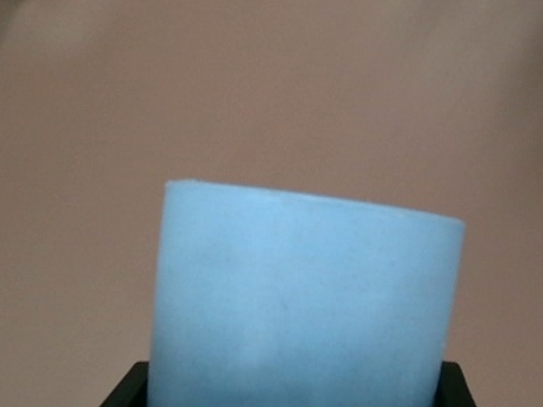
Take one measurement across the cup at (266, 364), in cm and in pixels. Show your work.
Actual span: about 6.8 cm
Edges: (151, 351), (436, 384)
Span in pixels = sqrt((436 - 151)^2 + (384 - 351)^2) = 287 px
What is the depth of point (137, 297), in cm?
54.0
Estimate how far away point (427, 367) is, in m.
0.125
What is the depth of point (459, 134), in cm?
48.8
